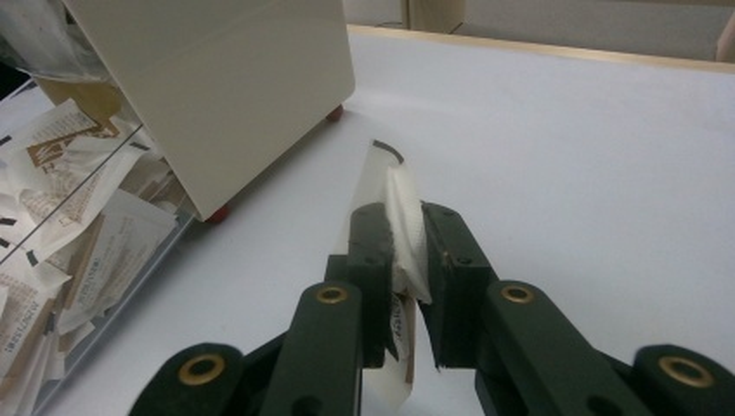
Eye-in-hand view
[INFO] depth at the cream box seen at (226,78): 19.4 centimetres
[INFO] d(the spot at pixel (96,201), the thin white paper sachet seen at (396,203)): 14.3 centimetres
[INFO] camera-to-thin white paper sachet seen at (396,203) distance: 10.0 centimetres
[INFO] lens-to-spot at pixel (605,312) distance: 16.6 centimetres
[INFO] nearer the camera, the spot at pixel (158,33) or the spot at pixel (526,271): The spot at pixel (158,33)
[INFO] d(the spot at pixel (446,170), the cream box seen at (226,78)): 14.0 centimetres
